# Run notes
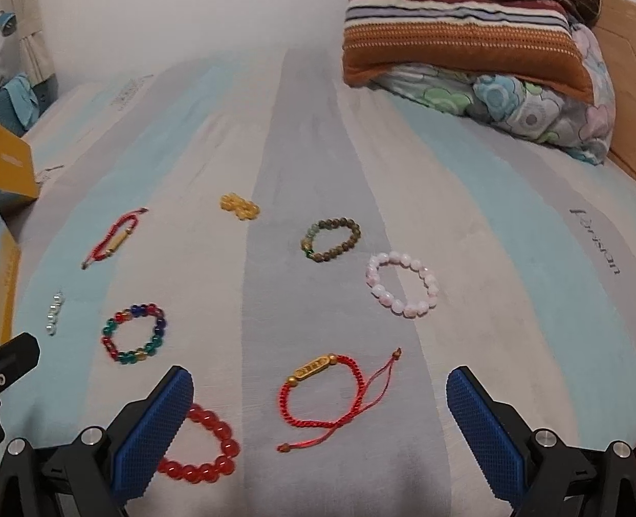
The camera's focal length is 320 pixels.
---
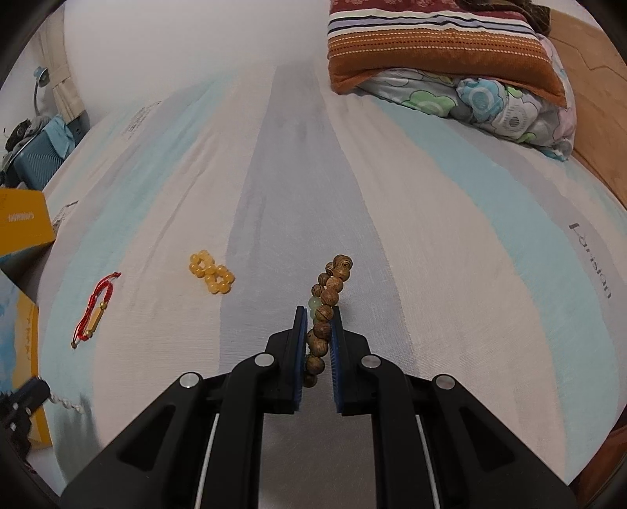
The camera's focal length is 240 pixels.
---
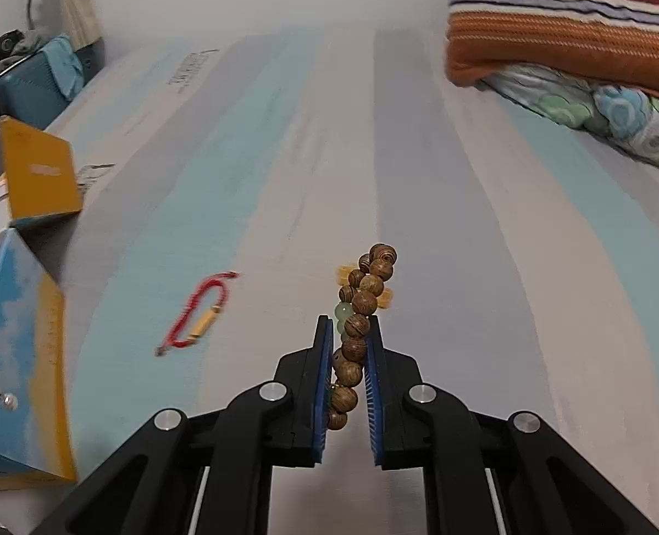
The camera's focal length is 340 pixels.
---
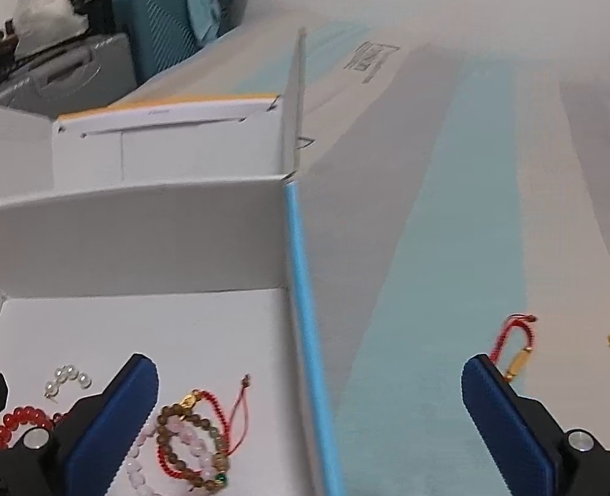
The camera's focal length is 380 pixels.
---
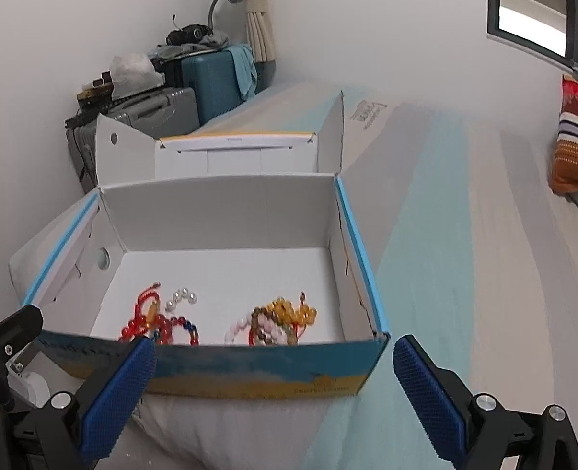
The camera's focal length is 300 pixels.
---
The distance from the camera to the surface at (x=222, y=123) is 34.5in.
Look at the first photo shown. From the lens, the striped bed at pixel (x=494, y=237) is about 13.5in away.
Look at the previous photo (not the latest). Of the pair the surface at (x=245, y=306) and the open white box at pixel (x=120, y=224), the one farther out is the surface at (x=245, y=306).
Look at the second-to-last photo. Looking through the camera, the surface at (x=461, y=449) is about 9.2in away.
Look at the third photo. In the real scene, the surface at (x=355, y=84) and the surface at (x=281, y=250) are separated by 19.5in, point to point.
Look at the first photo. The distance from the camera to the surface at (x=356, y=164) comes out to 17.8in.
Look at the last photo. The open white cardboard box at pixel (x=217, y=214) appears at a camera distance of 15.5in.
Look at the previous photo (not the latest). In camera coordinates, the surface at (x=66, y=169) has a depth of 18.1in.
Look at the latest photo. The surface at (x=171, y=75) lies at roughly 37.9in from the camera.
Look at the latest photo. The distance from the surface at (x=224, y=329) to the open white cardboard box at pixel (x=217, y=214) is 6.1in.
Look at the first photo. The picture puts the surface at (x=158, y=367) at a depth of 8.9in.
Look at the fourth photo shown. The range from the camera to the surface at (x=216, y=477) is 8.6in.
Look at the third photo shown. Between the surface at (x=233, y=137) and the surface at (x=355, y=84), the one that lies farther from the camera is the surface at (x=355, y=84).
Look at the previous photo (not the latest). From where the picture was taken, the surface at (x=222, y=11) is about 43.4in away.
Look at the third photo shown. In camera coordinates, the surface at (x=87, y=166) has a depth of 21.0in.
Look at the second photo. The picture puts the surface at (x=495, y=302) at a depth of 7.0in.
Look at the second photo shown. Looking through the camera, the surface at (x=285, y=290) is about 7.8in away.
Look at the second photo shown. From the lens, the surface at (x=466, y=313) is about 6.9in away.
